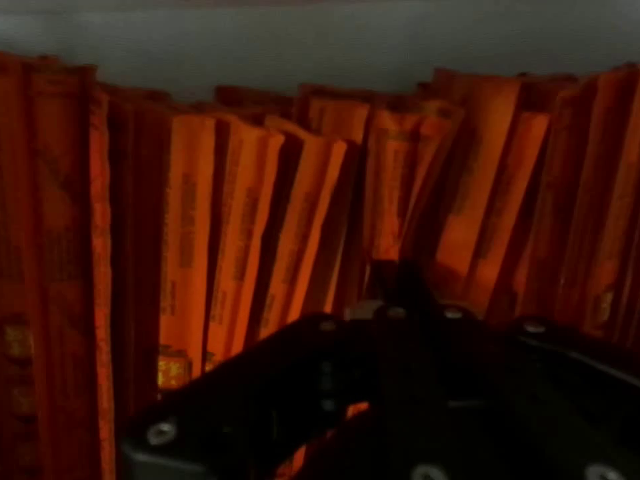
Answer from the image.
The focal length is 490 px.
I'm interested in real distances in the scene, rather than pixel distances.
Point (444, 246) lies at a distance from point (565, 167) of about 4.4 cm.
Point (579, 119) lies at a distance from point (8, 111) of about 16.8 cm.
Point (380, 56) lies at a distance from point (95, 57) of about 9.3 cm.
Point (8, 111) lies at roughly 14.0 cm from the camera.
